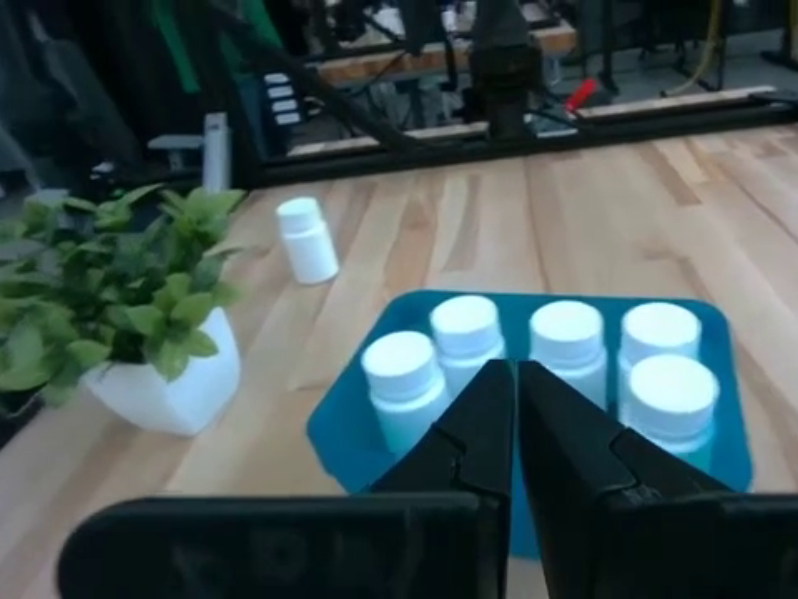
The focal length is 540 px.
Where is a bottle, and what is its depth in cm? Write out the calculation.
Pixel: (566, 321)
Endpoints: (531, 355), (605, 355)
Span in the image = 605 - 531 = 74 px
Actual span ≈ 3.8 cm
Distance from the camera = focal length × actual span / span in the image = 540 × 3.8 / 74 = 27.7 cm
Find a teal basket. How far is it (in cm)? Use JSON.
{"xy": [354, 456], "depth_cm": 24.7}
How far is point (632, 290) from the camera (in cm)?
41.6
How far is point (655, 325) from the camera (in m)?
0.261
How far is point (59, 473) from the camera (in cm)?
33.1
